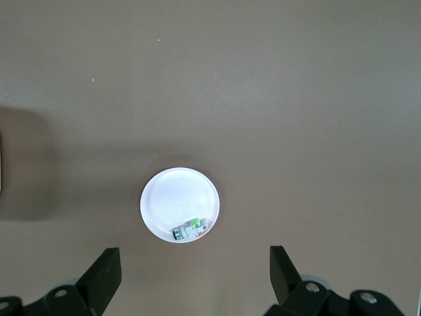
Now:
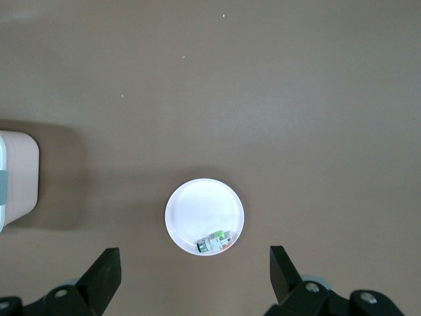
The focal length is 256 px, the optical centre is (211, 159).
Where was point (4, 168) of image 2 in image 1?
out of view
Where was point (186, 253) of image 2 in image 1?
[162, 241]
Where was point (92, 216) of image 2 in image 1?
[63, 205]
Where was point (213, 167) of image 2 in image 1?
[189, 156]
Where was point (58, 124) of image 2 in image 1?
[21, 108]
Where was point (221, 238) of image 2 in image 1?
[197, 226]
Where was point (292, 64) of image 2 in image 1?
[270, 52]
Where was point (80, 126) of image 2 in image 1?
[46, 111]
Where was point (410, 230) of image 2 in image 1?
[373, 215]
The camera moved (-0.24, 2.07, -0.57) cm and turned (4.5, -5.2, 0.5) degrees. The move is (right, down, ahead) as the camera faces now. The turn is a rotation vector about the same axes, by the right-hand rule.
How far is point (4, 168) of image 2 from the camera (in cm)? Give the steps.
Same point in image 1: out of view, so can't triangulate
Estimated depth: about 45.9 cm
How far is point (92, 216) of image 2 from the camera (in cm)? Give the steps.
Same point in image 1: (63, 205)
Lens distortion: small
With the camera's turn undone = (63, 205) rotated by (-4.5, 5.2, -0.5) degrees = (91, 225)
Parallax in y = 225 - 216 = 9 px, too small to triangulate
Estimated depth: about 61.6 cm
